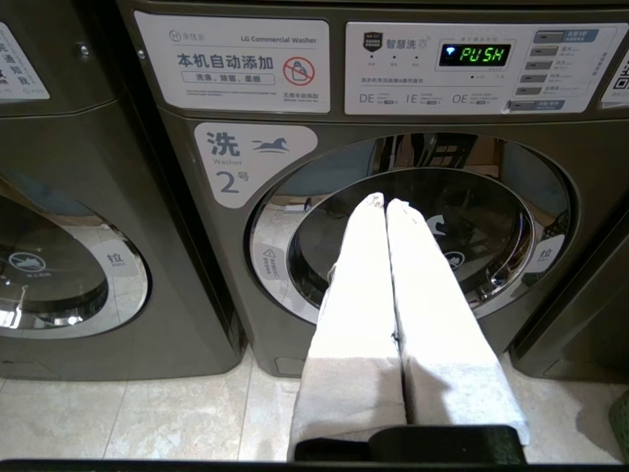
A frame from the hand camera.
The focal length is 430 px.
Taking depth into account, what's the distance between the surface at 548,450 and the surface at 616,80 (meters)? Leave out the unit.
0.942
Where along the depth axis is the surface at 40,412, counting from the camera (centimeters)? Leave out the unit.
114.0
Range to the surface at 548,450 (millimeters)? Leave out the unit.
1011
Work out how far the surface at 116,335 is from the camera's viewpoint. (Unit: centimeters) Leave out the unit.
95.1
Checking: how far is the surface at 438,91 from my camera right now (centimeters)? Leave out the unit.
44.5
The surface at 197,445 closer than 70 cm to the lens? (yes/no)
no
